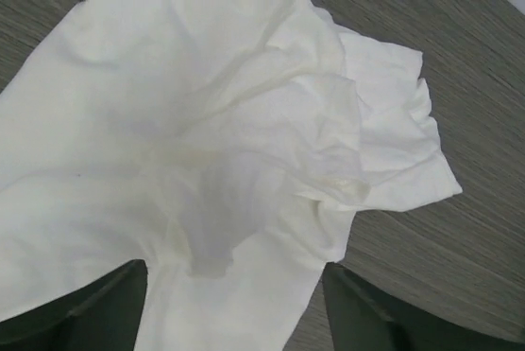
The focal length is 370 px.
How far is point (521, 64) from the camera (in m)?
0.300
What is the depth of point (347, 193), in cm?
23.5
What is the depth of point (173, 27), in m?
0.213
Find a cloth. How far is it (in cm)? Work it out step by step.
Location: (206, 139)
Opposite edges: (27, 59), (305, 307)
Apparent size = sqrt((305 - 27)**2 + (307 - 59)**2) = 373 px
Real size ~ 22.0 cm
Depth = focal length * real size / apparent size = 370 * 22.0 / 373 = 21.8 cm
